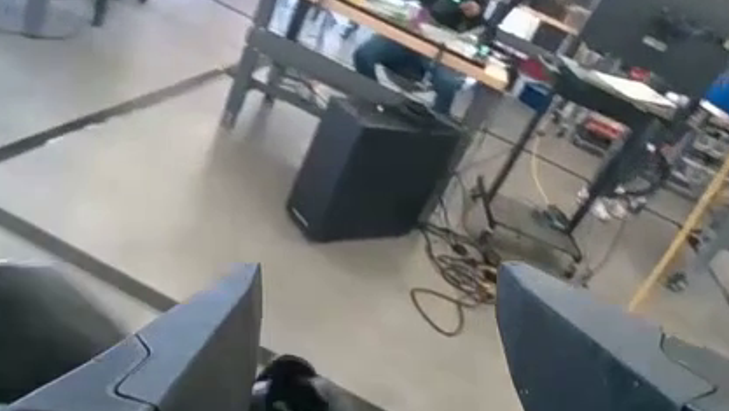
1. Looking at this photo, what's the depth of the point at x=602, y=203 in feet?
11.1 feet.
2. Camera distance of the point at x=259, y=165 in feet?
8.9 feet.
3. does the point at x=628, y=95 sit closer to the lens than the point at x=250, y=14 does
Yes.
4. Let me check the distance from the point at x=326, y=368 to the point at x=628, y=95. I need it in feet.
6.0 feet.
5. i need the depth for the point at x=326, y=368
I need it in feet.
5.8 feet.
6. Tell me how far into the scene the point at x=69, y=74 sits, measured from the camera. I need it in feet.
8.8 feet.
